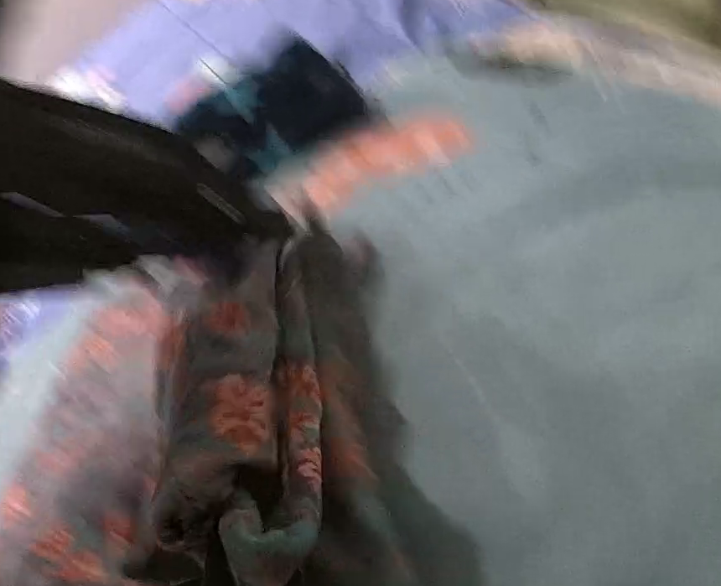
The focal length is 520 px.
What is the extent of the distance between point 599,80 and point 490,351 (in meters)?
0.345

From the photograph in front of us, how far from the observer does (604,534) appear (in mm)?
109

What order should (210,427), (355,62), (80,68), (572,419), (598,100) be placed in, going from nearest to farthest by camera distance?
(210,427)
(572,419)
(598,100)
(355,62)
(80,68)

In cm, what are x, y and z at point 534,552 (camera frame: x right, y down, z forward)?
(4.7, 6.1, 11.4)

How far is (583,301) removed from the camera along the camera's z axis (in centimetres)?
17.7

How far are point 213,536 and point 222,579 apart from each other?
11 mm

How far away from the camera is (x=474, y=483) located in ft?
0.457

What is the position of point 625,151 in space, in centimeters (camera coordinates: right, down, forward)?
(14.5, -8.3, 24.8)

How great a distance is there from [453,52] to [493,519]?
71.9 centimetres

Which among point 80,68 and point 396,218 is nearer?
point 396,218

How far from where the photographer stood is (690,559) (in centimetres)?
9.3

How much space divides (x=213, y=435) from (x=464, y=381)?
9.5 centimetres

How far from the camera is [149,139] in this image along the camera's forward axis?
0.128 m

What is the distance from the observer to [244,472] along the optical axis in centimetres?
10.3

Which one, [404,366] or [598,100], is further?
[598,100]

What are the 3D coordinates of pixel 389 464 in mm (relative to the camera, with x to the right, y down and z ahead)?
(10, 54, 159)

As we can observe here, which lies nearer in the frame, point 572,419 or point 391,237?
point 572,419

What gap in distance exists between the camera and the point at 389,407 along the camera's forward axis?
179 millimetres

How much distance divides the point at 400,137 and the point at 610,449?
1.050 ft

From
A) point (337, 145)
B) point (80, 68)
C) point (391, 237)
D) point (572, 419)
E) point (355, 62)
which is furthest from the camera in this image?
point (80, 68)

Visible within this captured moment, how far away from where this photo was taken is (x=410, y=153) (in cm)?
36.0

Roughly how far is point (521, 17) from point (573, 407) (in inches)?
36.79

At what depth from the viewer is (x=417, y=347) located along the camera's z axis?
198 millimetres
